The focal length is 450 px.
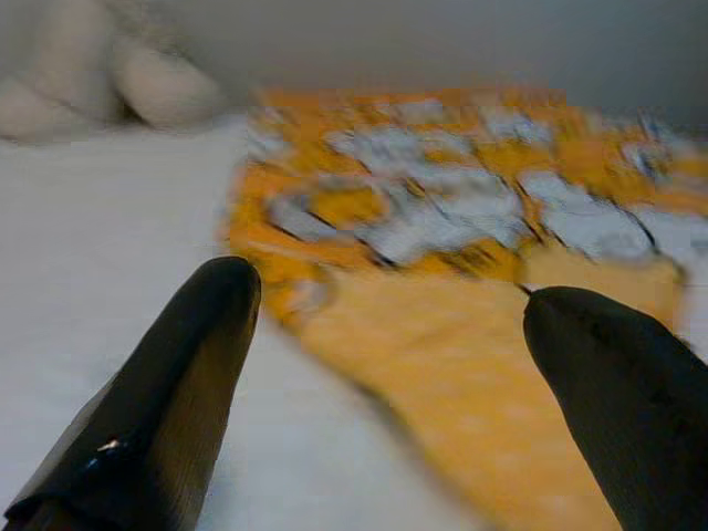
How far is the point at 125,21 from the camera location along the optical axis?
0.872m

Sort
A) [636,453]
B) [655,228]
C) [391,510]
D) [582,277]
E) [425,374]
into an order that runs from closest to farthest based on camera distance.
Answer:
[636,453] → [391,510] → [425,374] → [582,277] → [655,228]

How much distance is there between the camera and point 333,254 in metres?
0.437

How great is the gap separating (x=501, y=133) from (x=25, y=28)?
1.001 metres

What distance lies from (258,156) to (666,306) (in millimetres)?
581

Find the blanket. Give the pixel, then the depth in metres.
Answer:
[443,254], 0.440 metres

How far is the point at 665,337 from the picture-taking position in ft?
0.240

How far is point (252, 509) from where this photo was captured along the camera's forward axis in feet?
0.756

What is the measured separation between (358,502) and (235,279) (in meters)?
0.189

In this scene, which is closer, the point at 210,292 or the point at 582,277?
the point at 210,292

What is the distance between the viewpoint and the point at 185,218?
21.30 inches

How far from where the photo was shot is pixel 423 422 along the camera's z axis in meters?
0.260

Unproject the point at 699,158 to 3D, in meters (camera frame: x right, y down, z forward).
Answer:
(0.557, -0.169, 0.719)

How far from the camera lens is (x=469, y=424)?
25.2cm

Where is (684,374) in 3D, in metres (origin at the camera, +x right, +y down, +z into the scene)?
(0.048, 0.016, 0.065)

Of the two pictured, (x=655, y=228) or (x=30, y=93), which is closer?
(x=655, y=228)

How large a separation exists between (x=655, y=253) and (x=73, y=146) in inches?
34.96

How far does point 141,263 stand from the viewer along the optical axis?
0.452 meters
